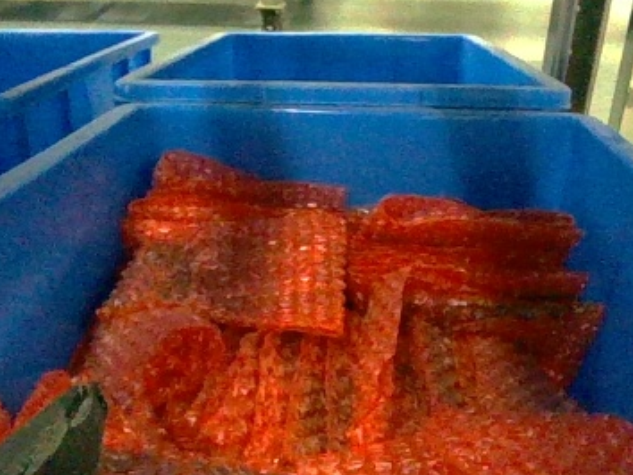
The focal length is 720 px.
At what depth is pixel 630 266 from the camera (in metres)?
0.390

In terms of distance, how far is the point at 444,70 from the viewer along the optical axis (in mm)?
975

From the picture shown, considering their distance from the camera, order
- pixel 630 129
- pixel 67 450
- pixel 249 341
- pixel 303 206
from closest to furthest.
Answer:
pixel 67 450, pixel 249 341, pixel 303 206, pixel 630 129

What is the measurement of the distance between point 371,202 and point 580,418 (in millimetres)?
295

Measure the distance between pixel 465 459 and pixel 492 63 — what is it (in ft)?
1.936

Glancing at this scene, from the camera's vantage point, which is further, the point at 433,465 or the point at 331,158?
the point at 331,158

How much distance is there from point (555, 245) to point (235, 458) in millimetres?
262

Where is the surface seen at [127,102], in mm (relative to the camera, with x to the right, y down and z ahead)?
(-144, -103, 548)

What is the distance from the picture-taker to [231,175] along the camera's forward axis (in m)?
0.511

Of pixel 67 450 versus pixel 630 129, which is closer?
pixel 67 450

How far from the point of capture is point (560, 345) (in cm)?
42.9

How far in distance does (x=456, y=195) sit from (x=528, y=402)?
214mm

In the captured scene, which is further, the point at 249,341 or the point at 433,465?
the point at 249,341

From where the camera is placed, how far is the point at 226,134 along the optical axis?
1.779ft

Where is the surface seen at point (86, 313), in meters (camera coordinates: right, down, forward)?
(-0.136, 0.045, 0.425)

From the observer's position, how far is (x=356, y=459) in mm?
281

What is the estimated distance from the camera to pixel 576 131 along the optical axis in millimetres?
516

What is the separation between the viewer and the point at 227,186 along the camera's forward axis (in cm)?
50.8

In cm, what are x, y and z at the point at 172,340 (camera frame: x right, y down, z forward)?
(-6.9, 4.9, 34.2)

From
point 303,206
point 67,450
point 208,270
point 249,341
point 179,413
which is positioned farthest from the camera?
point 303,206

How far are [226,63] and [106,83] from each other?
0.174 metres

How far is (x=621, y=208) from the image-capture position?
415 millimetres

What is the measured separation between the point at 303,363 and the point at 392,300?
0.063 meters
